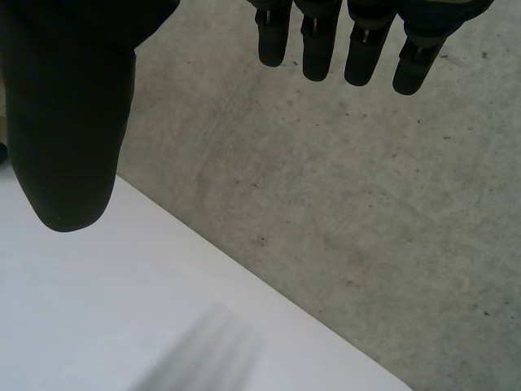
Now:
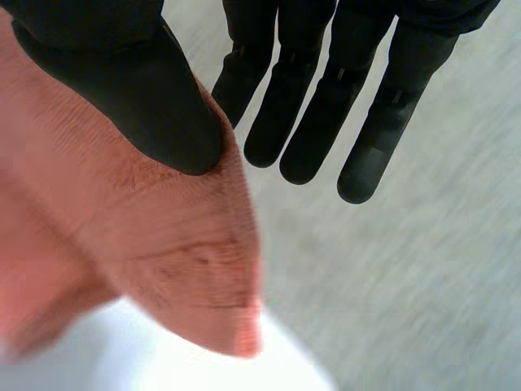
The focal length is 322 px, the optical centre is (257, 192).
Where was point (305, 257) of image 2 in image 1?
[355, 271]
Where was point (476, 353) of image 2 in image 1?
out of view
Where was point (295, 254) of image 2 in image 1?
[346, 271]
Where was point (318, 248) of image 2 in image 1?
[365, 260]
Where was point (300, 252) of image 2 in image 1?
[349, 268]
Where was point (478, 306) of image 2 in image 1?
out of view
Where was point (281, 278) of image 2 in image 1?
[338, 296]
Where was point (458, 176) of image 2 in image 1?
[475, 167]
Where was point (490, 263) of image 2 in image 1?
out of view
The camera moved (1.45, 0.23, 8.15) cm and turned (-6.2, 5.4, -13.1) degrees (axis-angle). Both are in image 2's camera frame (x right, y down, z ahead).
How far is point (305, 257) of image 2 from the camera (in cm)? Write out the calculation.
In image 1: (355, 271)
Lens distortion: small
Without the rotation = (355, 271) rotated by (6.2, -5.4, 13.1) degrees = (306, 250)
Shift in y = 250 - 257 = -7 px, too small to triangulate
Estimated depth ≈ 60.2 cm
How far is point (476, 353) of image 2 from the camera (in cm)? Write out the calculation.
In image 1: out of view, so can't triangulate
Estimated depth ≈ 56.4 cm
